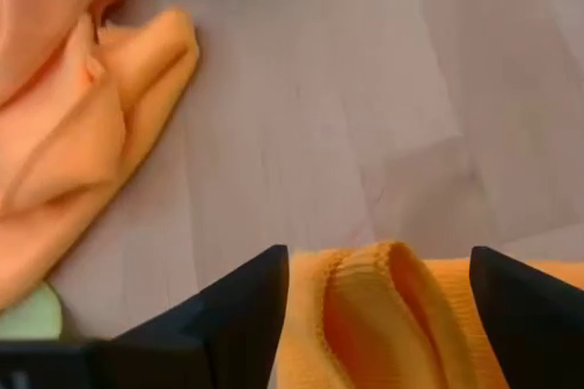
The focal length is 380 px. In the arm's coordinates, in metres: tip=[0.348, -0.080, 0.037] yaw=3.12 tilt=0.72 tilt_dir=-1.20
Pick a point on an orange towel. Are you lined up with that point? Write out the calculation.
Orange towel: pixel (78, 81)
Going straight down, the gripper lands at: (374, 274)
Gap right in the picture ≈ -0.163 m
Gap up in the picture ≈ 0.111 m
Picture right, in the arm's axes = (cos(yaw), sin(yaw)) = (cos(3.12), sin(3.12)) = (-1.000, 0.022)
Picture up, in the arm's axes = (-sin(yaw), cos(yaw)) = (-0.022, -1.000)
Move = gap right × picture right + gap up × picture up = -0.163 × (-1.000, 0.022) + 0.111 × (-0.022, -1.000) = (0.161, -0.115) m
Goal = tip + move = (0.348, -0.080) + (0.161, -0.115) = (0.509, -0.195) m
Distance to move = √(0.161² + (-0.115)²) = 0.198 m
Lined up (within 0.02 m)? 0.198 ≥ 0.02, so no
